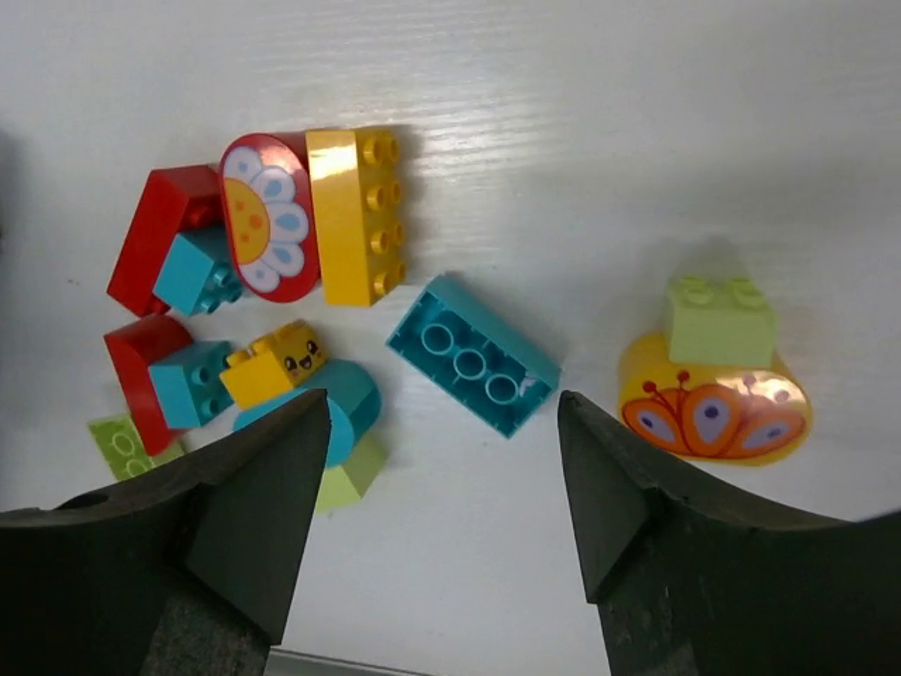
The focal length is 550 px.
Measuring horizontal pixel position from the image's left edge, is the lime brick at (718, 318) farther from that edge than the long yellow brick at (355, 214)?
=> yes
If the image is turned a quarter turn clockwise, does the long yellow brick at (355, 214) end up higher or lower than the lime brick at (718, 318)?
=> higher
